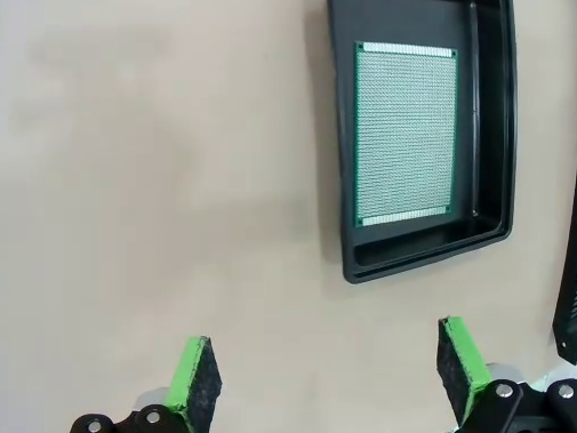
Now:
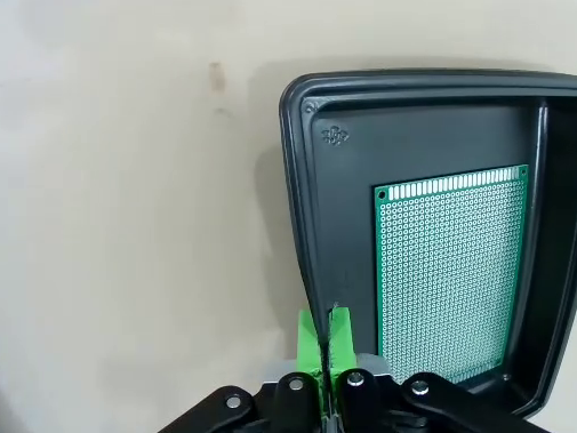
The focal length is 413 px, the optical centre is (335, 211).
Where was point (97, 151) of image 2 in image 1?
out of view
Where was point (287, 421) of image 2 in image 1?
on the gripper
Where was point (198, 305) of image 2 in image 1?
out of view
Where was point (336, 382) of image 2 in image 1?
on the gripper
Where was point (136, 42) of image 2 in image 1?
out of view
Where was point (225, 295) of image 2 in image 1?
out of view
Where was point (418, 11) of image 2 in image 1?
out of view
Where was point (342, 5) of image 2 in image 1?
out of view
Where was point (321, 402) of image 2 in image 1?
on the gripper
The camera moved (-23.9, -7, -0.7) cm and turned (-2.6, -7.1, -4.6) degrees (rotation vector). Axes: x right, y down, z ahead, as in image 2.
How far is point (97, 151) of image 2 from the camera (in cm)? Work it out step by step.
Match in image 1: out of view, so can't triangulate
Estimated depth ≈ 12.9 cm
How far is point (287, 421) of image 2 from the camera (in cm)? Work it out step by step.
Match in image 1: it moves with the camera, so can't triangulate
Estimated depth ≈ 8.9 cm
